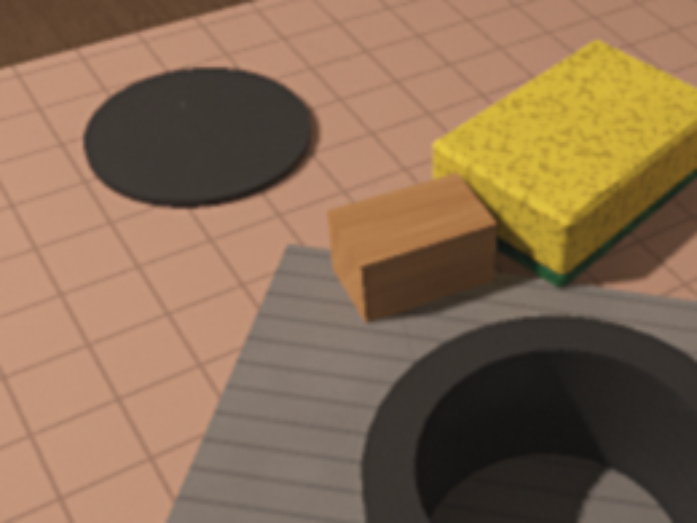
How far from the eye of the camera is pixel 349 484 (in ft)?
0.993

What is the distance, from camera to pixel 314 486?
0.303 metres

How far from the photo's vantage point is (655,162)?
358mm

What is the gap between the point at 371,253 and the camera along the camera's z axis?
13.21 inches

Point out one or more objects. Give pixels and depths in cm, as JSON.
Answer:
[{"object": "sponge", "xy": [580, 156], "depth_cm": 35.8}, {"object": "block", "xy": [411, 245], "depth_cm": 33.7}, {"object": "coaster", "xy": [197, 138], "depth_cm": 42.3}]

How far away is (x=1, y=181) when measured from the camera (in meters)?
0.416
